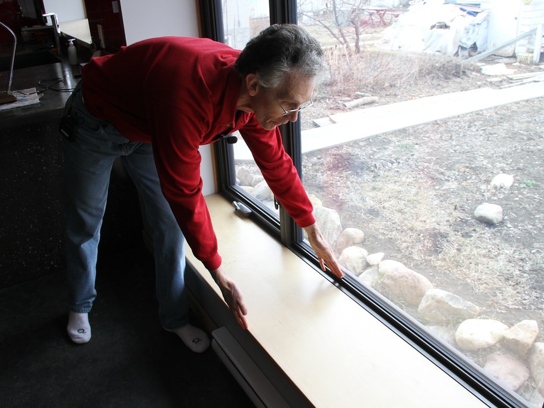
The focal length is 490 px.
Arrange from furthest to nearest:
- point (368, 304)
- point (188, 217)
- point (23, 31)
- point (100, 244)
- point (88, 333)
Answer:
point (23, 31)
point (100, 244)
point (88, 333)
point (368, 304)
point (188, 217)

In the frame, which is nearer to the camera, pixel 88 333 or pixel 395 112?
pixel 395 112

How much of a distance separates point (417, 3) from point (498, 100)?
327 millimetres

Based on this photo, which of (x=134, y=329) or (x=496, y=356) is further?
(x=134, y=329)

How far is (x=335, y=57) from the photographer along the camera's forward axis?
5.04 ft

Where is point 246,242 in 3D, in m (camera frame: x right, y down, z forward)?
(-0.11, 0.16, 2.06)

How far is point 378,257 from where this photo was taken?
1.65m

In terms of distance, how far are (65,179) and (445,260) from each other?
1.28 metres

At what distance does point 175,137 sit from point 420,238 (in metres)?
0.77

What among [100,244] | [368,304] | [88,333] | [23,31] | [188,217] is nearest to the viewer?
[188,217]

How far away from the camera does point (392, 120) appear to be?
1438 mm

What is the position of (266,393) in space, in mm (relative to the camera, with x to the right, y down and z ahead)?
(-17, 597, 1534)

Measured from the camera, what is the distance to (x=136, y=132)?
1.47 m

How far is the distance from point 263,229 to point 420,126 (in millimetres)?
969

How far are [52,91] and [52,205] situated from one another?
538mm

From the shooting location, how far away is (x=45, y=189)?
2.25 meters

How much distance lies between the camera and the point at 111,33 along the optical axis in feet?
7.53

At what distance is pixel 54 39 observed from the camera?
3968 mm

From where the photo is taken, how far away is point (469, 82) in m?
1.16

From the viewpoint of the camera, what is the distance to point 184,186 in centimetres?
123

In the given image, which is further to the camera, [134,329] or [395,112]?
[134,329]

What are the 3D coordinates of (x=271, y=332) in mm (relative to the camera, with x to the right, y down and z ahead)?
(-2, 403, 1531)

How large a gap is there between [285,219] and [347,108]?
54cm
